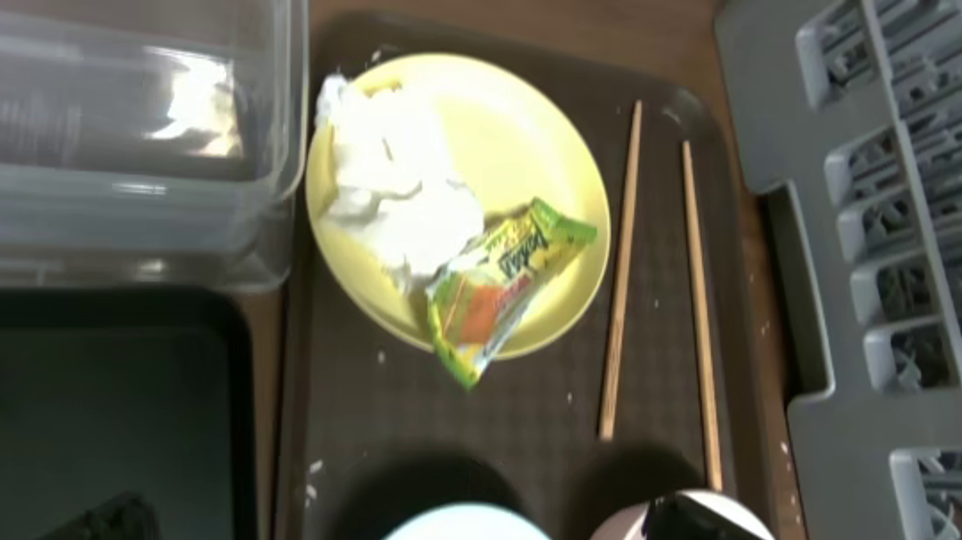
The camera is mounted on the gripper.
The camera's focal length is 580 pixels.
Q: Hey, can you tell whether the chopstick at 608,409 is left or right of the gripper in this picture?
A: right
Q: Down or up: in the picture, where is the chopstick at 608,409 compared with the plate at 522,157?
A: down
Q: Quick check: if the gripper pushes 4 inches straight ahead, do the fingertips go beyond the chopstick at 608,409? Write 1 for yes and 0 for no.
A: 0
